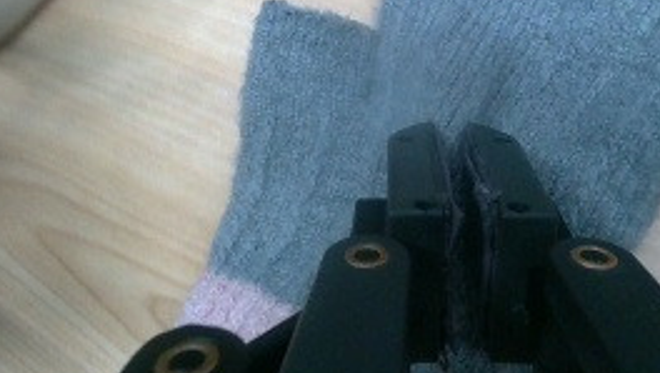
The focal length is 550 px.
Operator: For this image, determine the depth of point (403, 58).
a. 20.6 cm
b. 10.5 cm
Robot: b
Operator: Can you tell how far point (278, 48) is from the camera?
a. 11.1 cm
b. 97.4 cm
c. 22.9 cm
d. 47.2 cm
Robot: a
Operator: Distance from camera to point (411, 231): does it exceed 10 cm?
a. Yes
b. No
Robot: b
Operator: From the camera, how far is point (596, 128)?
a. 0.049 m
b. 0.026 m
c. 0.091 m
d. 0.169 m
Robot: c
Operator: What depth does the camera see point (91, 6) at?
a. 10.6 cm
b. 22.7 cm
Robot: b
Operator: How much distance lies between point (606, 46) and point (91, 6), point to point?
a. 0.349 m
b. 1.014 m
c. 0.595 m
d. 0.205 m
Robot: d
